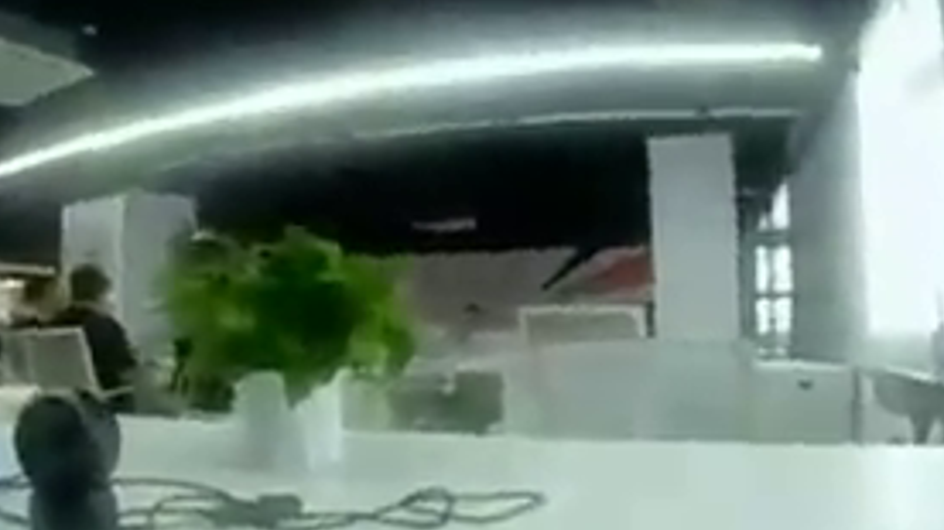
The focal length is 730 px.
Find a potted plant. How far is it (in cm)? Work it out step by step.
Position in the image: (295, 312)
Edges: (183, 357), (411, 340)
Size in the image = √((411 - 183)² + (357 - 340)²) = 229 px
True size ≈ 30.0 cm
Distance = focal length × true size / size in the image = 730 × 30.0 / 229 = 95.6 cm
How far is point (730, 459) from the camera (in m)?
0.998
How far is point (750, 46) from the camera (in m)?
3.598
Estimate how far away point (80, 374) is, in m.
3.095
